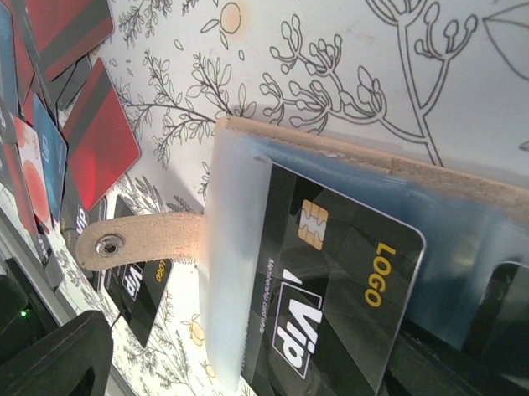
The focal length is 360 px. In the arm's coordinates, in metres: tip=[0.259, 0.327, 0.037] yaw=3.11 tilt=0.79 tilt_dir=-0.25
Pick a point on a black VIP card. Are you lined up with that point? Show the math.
Black VIP card: pixel (340, 254)
Where the gripper would land if lowered straight down: (276, 306)
Gap right in the image ≈ 0.019 m
Gap up in the image ≈ 0.024 m
Image right, in the arm's axes = (cos(yaw), sin(yaw)) = (cos(3.11), sin(3.11)) = (-1.000, 0.032)
Image up, in the arm's axes = (-sin(yaw), cos(yaw)) = (-0.032, -1.000)
Move = gap right × image right + gap up × image up = 0.019 × (-1.000, 0.032) + 0.024 × (-0.032, -1.000) = (-0.020, -0.023) m
New position = tip + move = (0.259, 0.327) + (-0.020, -0.023) = (0.239, 0.304) m
Distance to move = √((-0.020)² + (-0.023)²) = 0.030 m
Lined up (within 0.02 m)? 0.030 ≥ 0.02, so no
